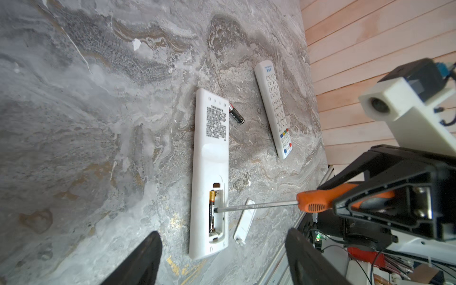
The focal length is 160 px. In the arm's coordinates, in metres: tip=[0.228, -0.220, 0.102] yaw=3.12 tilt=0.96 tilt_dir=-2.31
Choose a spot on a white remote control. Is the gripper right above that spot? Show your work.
White remote control: pixel (209, 158)
Going straight down, the gripper lands at: (158, 216)
Error right in the image ≈ 0.048 m
Error up in the image ≈ 0.056 m
Image right, in the arm's axes = (cos(yaw), sin(yaw)) = (cos(3.12), sin(3.12)) = (-1.000, 0.022)
Image up, in the arm's axes = (-sin(yaw), cos(yaw)) = (-0.022, -1.000)
Move = error right × image right + error up × image up = 0.048 × (-1.000, 0.022) + 0.056 × (-0.022, -1.000) = (-0.049, -0.055) m
New position = tip + move = (0.228, -0.220) + (-0.049, -0.055) = (0.179, -0.275) m
Length of the move = √((-0.049)² + (-0.055)²) = 0.074 m
Lined up (within 0.02 m)? 0.074 ≥ 0.02, so no
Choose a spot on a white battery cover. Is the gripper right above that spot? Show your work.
White battery cover: pixel (243, 223)
Going straight down, the gripper lands at: (158, 216)
Error right in the image ≈ 0.131 m
Error up in the image ≈ -0.026 m
Image right, in the arm's axes = (cos(yaw), sin(yaw)) = (cos(3.12), sin(3.12)) = (-1.000, 0.022)
Image up, in the arm's axes = (-sin(yaw), cos(yaw)) = (-0.022, -1.000)
Move = error right × image right + error up × image up = 0.131 × (-1.000, 0.022) + (-0.026) × (-0.022, -1.000) = (-0.130, 0.029) m
New position = tip + move = (0.228, -0.220) + (-0.130, 0.029) = (0.098, -0.191) m
Length of the move = √((-0.130)² + 0.029²) = 0.133 m
Lined up (within 0.02 m)? 0.133 ≥ 0.02, so no
